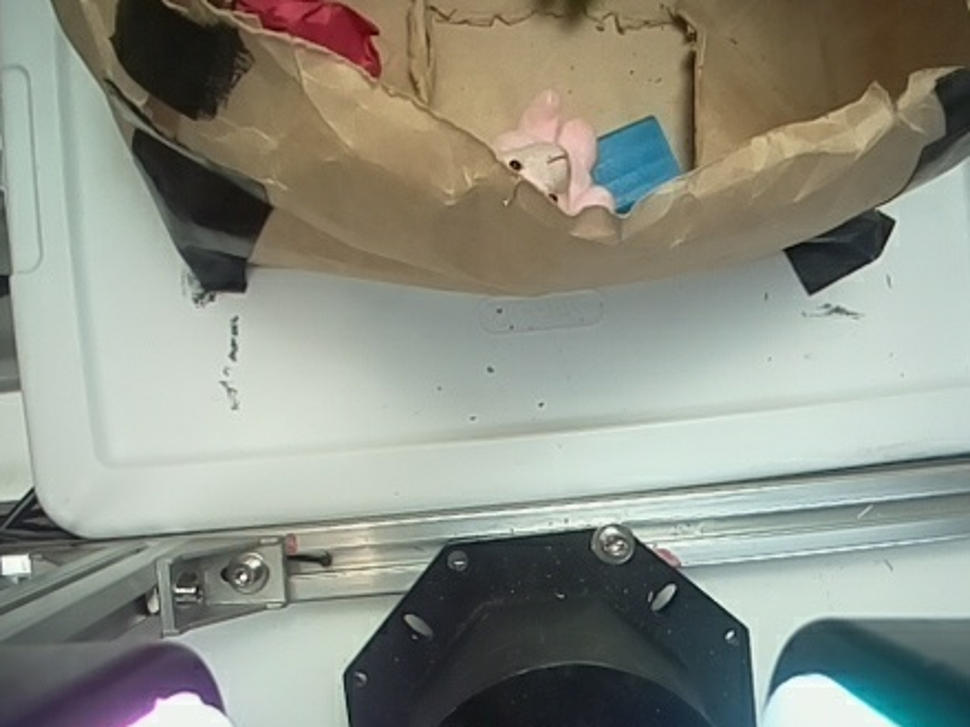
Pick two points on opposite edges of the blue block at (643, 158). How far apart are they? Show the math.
Actual size ≈ 3.1 cm
Edge pixels: (598, 182), (671, 145)
Size in pixels = √((671 − 598)² + (182 − 145)²) = 82 px
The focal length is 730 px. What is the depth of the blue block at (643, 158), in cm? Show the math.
Distance from the camera = focal length × actual size / size in pixels = 730 × 3.1 / 82 = 27.6 cm
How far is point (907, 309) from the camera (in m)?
0.280
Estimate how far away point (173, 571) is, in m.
0.265
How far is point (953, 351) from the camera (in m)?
0.279
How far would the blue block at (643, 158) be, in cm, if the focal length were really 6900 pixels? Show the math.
Distance from the camera = focal length × actual size / size in pixels = 6900 × 3.1 / 82 = 260.9 cm
